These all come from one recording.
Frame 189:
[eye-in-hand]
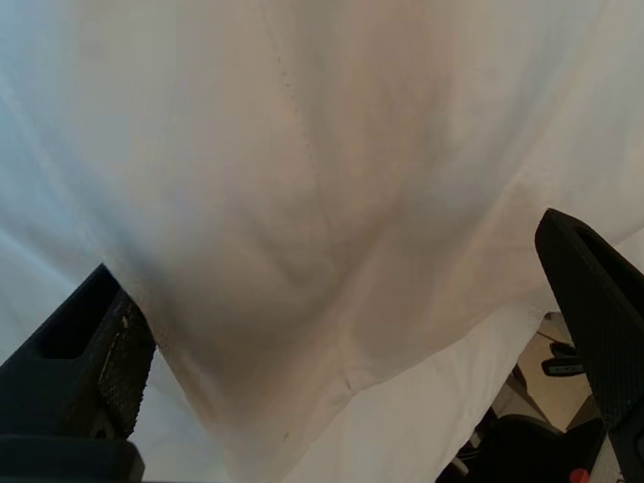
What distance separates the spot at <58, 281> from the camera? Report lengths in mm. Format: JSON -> {"value_mm": 141}
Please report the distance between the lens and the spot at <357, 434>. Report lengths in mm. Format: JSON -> {"value_mm": 203}
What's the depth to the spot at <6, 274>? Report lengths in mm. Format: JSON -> {"value_mm": 135}
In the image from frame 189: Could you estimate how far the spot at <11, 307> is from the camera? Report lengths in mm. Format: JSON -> {"value_mm": 134}
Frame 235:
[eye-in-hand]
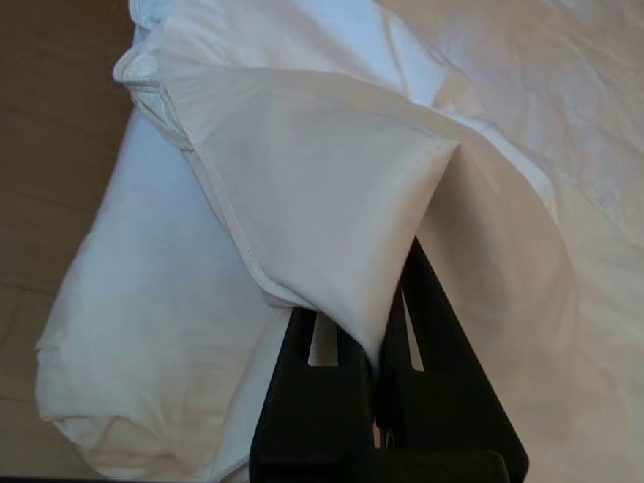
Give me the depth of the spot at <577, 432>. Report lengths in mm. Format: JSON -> {"value_mm": 525}
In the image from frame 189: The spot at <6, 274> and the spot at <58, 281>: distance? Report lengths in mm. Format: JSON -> {"value_mm": 13}
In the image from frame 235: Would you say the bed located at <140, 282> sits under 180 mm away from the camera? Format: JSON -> {"value": false}
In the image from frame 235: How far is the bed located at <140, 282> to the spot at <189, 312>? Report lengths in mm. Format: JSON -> {"value_mm": 51}
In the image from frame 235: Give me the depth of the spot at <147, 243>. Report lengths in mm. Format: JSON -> {"value_mm": 444}
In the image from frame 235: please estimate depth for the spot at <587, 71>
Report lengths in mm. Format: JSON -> {"value_mm": 1048}
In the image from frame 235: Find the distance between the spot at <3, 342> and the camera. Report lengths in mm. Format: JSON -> {"value_mm": 837}
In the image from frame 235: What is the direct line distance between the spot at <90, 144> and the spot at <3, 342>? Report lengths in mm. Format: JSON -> {"value_mm": 479}
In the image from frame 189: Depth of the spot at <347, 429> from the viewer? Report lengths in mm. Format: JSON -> {"value_mm": 200}
